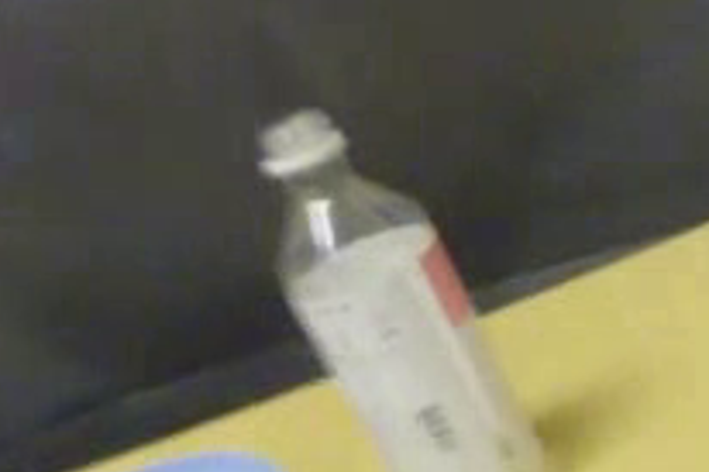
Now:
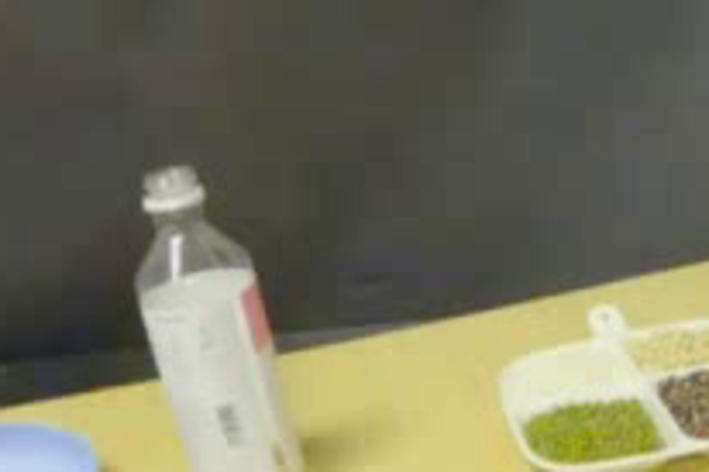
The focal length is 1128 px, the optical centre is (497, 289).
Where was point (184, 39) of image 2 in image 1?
out of view
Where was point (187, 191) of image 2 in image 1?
[319, 142]
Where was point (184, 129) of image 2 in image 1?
[340, 68]
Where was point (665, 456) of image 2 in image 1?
out of view
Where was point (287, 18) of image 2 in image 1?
out of view
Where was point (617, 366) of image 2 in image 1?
out of view
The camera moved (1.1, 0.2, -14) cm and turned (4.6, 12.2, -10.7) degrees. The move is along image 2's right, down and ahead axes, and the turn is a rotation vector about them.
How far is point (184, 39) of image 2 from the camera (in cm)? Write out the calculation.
In image 1: out of view, so can't triangulate
Depth by eye ≈ 82.2 cm
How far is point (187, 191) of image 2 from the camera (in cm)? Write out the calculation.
In image 1: (319, 142)
Lens distortion: too large to triangulate
Depth by eye ≈ 55.1 cm
